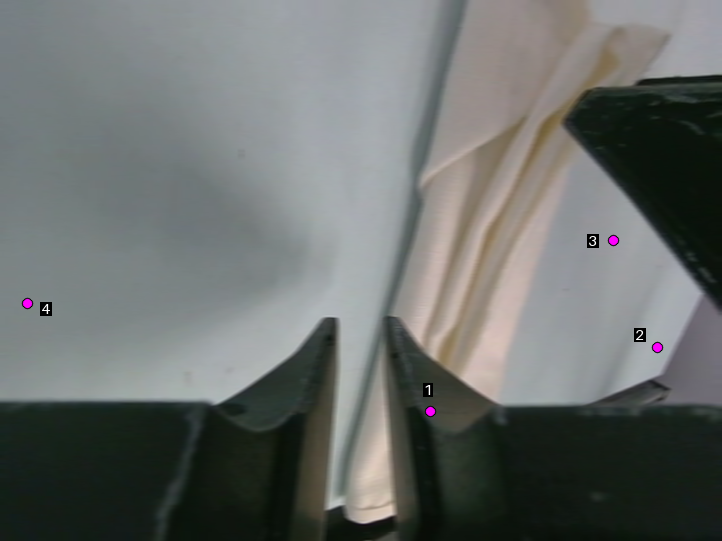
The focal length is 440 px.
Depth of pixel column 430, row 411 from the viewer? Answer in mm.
about 73mm

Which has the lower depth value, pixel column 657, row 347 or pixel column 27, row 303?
pixel column 27, row 303

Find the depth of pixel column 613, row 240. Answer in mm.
about 363mm

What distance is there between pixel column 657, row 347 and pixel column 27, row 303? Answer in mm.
about 704mm

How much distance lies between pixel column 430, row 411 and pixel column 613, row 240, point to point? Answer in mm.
about 353mm

